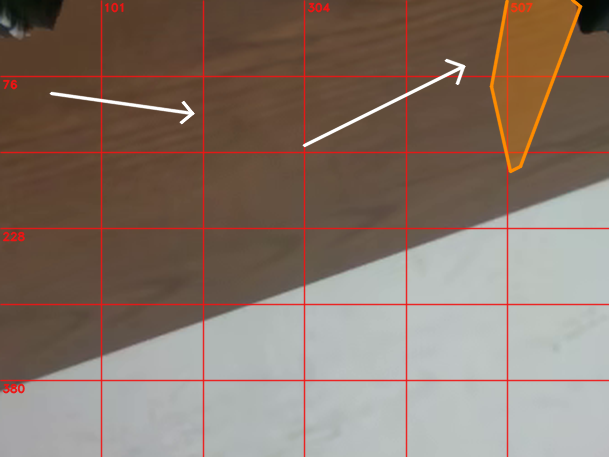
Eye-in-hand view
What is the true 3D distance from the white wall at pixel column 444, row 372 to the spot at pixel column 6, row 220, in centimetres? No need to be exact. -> About 40 centimetres.
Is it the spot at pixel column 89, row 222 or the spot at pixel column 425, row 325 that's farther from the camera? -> The spot at pixel column 425, row 325.
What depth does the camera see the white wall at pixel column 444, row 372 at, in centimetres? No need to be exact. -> About 57 centimetres.
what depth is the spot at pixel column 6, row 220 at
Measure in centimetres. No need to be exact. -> About 40 centimetres.
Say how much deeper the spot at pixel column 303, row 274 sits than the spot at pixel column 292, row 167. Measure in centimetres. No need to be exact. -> About 17 centimetres.
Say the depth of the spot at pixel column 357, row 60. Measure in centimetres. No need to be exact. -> About 36 centimetres.
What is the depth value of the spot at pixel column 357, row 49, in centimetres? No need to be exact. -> About 35 centimetres.
